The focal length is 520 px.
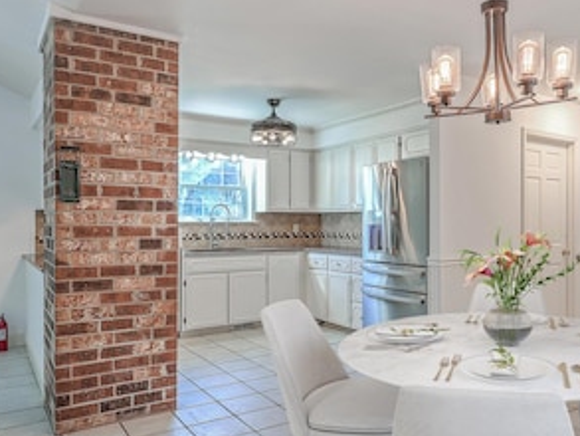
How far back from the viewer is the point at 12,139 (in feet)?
16.6

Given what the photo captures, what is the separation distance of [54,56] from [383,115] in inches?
122

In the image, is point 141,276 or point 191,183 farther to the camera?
point 191,183

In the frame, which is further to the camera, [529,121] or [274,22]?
[529,121]

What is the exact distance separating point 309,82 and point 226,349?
247 cm

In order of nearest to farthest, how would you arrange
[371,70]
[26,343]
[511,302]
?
[511,302] < [371,70] < [26,343]

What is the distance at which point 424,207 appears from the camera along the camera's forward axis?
4087 millimetres

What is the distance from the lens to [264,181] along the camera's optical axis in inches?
240

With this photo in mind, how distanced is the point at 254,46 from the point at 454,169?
1.73m

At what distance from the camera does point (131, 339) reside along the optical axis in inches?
122

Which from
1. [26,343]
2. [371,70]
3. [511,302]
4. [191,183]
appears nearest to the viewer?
[511,302]

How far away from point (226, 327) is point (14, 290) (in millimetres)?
1961

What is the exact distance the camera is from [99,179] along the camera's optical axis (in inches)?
119

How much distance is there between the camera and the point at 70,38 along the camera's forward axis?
2.96 meters

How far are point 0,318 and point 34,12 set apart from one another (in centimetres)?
296

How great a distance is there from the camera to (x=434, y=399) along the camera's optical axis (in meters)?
1.08

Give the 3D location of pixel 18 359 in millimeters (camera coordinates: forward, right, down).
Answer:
(4610, -2200, 1180)

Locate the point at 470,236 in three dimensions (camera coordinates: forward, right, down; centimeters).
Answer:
(394, 145, 15)

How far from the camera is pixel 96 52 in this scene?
3.02m

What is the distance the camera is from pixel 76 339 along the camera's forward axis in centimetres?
296

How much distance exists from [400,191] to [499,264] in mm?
2548

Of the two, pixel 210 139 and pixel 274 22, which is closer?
pixel 274 22

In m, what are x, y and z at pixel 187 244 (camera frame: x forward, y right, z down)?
(5.97, -1.09, 0.30)
